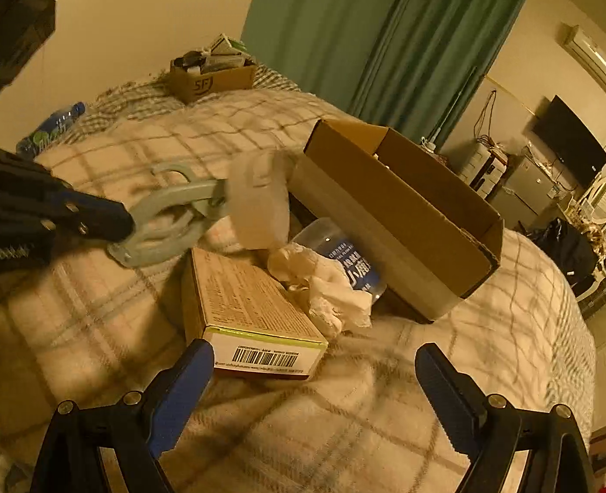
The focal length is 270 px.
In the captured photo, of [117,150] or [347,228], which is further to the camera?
[347,228]

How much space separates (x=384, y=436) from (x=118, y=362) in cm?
16.0

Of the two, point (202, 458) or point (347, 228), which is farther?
point (347, 228)

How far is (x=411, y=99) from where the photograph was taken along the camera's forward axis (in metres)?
1.97

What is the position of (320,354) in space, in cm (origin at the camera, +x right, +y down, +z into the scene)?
(1.0, 6.2, 14.6)

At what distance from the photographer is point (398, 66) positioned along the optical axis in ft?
6.06

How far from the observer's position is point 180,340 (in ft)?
0.51

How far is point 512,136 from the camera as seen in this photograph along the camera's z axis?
157.4cm

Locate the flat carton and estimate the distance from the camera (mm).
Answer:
[251,307], 146 mm

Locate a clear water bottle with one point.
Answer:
(351, 259)

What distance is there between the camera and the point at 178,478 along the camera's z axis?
81mm

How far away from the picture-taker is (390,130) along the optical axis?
0.37 m

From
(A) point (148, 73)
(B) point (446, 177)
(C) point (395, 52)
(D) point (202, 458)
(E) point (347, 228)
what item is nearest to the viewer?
(D) point (202, 458)

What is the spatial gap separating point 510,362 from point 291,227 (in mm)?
272

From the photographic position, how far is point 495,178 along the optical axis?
1524 mm

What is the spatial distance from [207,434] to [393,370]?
12.2cm

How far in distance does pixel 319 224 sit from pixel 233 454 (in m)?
0.19

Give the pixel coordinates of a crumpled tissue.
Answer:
(329, 294)

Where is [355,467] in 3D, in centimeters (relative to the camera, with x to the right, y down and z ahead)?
(2.5, 10.9, 9.9)

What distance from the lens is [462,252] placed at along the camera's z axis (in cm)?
19.7
